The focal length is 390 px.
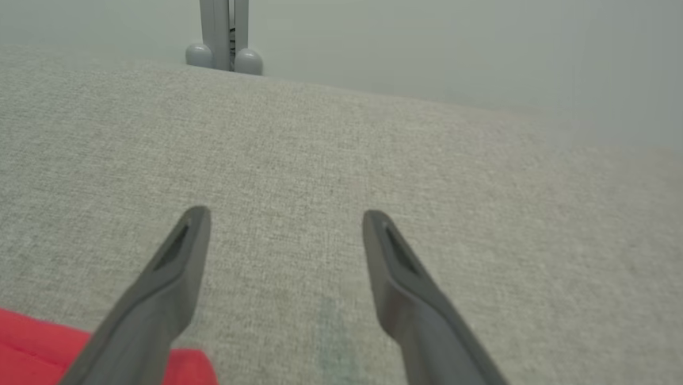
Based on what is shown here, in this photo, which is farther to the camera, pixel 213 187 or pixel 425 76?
pixel 425 76

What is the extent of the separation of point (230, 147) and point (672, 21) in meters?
0.552

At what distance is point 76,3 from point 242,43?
23.2cm

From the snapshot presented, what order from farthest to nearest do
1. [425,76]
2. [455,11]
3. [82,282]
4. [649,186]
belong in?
[425,76] > [455,11] > [649,186] > [82,282]

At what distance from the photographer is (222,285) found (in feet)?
0.432

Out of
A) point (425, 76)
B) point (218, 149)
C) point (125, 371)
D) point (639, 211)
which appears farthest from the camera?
point (425, 76)

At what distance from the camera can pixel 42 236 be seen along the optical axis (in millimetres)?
129

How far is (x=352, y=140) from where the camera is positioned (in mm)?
215

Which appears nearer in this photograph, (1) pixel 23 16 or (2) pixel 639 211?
(2) pixel 639 211

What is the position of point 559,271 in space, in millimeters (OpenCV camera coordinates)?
(91, 33, 173)

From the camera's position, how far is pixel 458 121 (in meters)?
0.262

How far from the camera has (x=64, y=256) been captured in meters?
0.125

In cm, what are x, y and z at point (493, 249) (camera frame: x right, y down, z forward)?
(6.4, 2.4, 17.4)

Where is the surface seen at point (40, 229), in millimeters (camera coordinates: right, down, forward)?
(-113, 14, 131)

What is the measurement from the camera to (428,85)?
556mm

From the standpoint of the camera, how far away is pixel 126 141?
0.178 meters

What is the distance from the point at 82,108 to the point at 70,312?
12.6 cm

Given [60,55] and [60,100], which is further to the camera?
[60,55]

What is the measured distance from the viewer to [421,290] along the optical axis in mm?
83

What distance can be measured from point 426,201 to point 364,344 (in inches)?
3.22

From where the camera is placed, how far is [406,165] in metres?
0.206

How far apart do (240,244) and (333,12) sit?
42.8 cm

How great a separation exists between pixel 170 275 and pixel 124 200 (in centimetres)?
9.2
